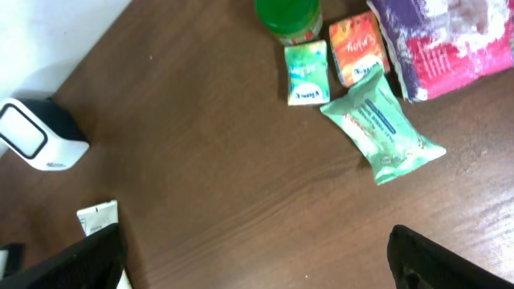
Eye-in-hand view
Should someone push the packet at (366, 113) leftward, as the camera sees it, to bring it within the gripper's reach? Answer in JSON. -> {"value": "yes"}
Is the strip of image to the left of the packet at (366, 113) wider than the strip to its right? Answer in JSON. -> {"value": "yes"}
If the robot collected items in top-down order as shown in the photo, which of the green-lidded jar or the packet at (366, 113) would be collected later? Answer in JSON. -> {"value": "the packet"}
